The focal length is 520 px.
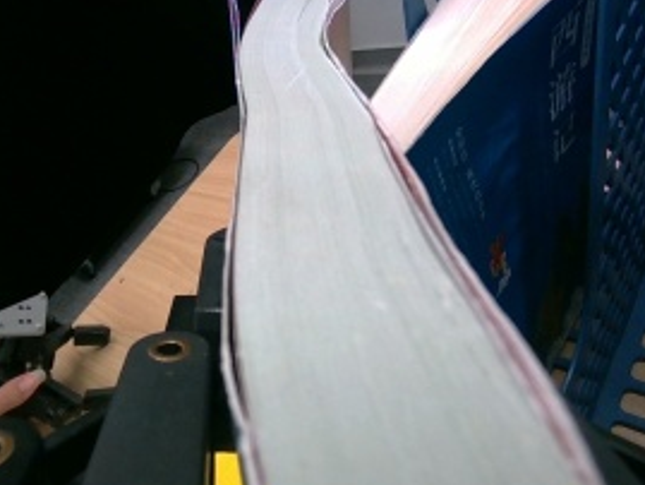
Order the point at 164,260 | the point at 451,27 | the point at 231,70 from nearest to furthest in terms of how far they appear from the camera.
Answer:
the point at 451,27, the point at 164,260, the point at 231,70

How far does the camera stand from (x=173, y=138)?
1859 millimetres

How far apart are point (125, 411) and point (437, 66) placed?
213 millimetres

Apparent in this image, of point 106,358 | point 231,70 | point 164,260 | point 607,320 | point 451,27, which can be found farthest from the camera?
point 231,70

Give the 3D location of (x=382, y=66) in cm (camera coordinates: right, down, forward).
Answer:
(20.7, -62.9, 188.7)

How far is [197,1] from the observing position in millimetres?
1614

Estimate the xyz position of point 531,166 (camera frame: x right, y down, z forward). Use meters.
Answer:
(0.108, -0.040, 0.291)

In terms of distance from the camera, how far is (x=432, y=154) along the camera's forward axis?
21.8cm

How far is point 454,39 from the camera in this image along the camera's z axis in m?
0.244

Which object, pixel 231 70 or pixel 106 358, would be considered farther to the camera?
pixel 231 70

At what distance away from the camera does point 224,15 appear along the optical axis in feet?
5.307

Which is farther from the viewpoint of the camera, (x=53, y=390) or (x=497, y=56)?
(x=53, y=390)

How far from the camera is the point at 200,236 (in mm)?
644

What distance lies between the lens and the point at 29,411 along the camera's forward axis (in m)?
0.457

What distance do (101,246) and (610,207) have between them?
1.701 m

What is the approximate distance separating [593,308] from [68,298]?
1.687 meters

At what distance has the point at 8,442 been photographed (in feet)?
0.186

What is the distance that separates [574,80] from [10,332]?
47.0 centimetres

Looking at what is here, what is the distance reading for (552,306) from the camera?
36.2 centimetres

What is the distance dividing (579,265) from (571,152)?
0.308 feet

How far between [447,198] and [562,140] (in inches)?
4.74

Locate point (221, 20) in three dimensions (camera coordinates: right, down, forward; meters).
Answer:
(-0.328, -0.722, 1.648)

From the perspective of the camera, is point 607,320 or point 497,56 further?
point 607,320
